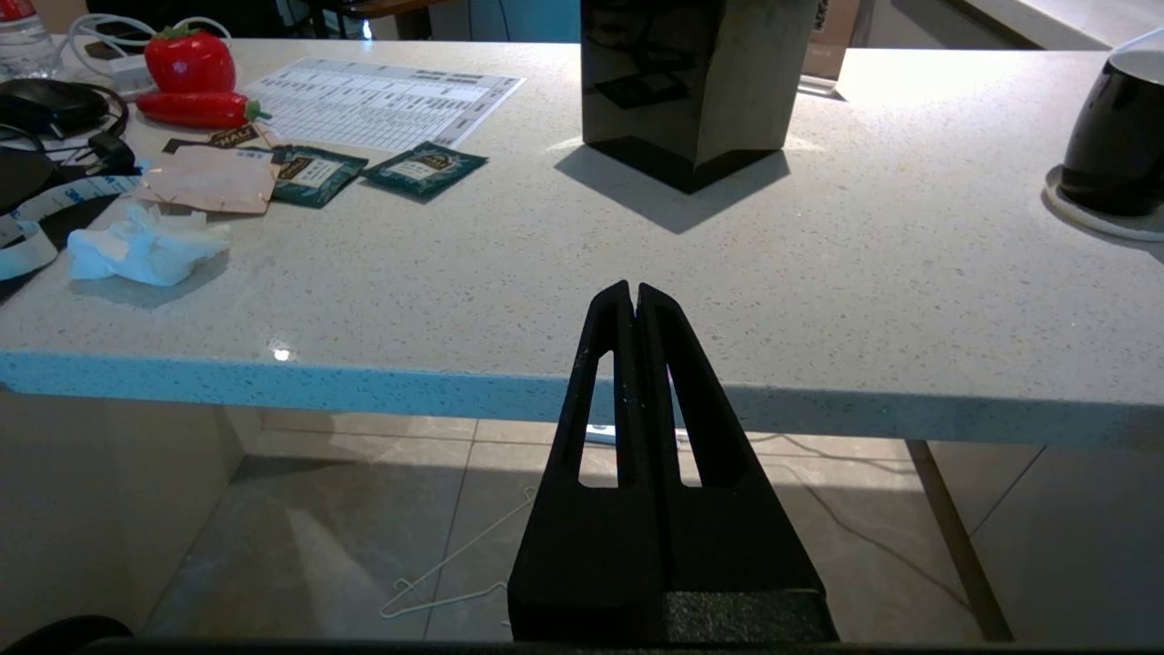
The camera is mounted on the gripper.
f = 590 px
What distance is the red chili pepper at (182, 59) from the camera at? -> 0.605m
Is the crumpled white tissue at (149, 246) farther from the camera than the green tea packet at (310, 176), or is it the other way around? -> the green tea packet
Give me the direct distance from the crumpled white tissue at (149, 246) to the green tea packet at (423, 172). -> 0.211m
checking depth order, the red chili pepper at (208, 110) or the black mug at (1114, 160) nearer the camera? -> the black mug
